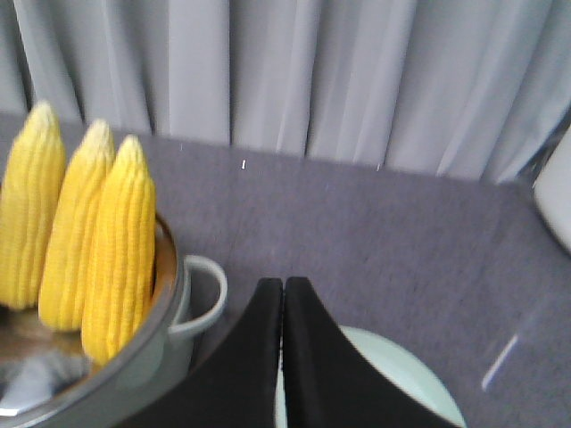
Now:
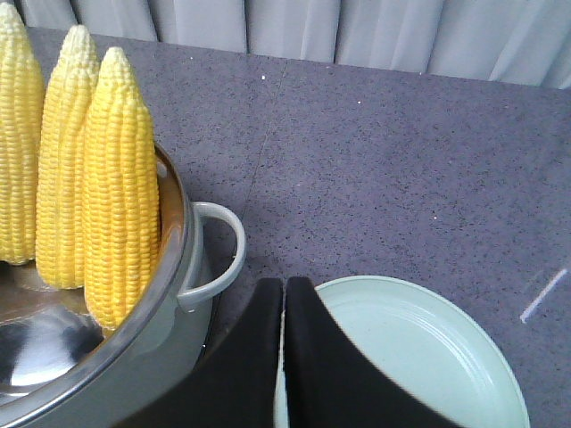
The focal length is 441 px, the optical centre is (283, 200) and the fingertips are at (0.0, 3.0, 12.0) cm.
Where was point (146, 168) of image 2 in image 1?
[148, 229]
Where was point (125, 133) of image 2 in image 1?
[133, 201]
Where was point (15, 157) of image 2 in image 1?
[34, 218]
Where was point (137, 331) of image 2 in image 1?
[131, 357]
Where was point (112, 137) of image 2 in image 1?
[123, 204]
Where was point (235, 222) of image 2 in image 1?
[219, 273]
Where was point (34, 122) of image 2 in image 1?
[53, 191]
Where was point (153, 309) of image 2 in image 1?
[146, 340]
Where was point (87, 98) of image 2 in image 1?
[103, 173]
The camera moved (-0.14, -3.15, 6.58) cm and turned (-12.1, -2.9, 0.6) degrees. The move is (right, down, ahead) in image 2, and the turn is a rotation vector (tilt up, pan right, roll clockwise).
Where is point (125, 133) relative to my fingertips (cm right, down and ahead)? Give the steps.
Same point in image 1: (133, 201)
Lens distortion: small
Without the rotation = (133, 201) rotated by (12.1, 2.9, -0.6) degrees = (154, 109)
Shift in x = 154 - 125 = 29 px
Pixels from centre = 154 - 283 = -129 px
Depth = (focal length · move right - pixels from centre · move ahead) / shift = (441 · (-0.14) - (-129) · 6.58) / 29 = (-61.74 - (-848.82)) / 29 = 787.08 / 29 = 27.1 cm
Right of the camera = (x - centre x) · depth / focal length = (125 - 283) · 27.1 / 441 = -9.7 cm
Down from the camera = (y - centre y) · depth / focal length = (133 - 200) · 27.1 / 441 = -4.1 cm
Offset = (right, down, depth) - fingertips = (-9.7, -4.1, 27.1) - (0.0, 3.0, 12.0) = (-9.7, -7.1, 15.1) cm
Between the fingers? no
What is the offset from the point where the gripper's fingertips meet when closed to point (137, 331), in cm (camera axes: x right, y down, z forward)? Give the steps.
Same point in image 1: (131, 357)
Lens distortion: small
Without the rotation = (131, 357) rotated by (12.1, 2.9, -0.6) degrees = (164, 258)
Shift in y = 258 - 331 = -73 px
Pixels from centre = 258 - 200 = 58 px
Depth = (focal length · move down - pixels from centre · move ahead) / shift = (441 · (-3.15) - 58 · 6.58) / (-73) = (-1389.15 - 381.64) / (-73) = -1770.79 / (-73) = 24.3 cm
Right of the camera = (x - centre x) · depth / focal length = (137 - 283) · 24.3 / 441 = -8.0 cm
Down from the camera = (y - centre y) · depth / focal length = (331 - 200) · 24.3 / 441 = 7.2 cm
Offset = (right, down, depth) - fingertips = (-8.0, 7.2, 24.3) - (0.0, 3.0, 12.0) = (-8.0, 4.2, 12.3) cm
Between the fingers? no
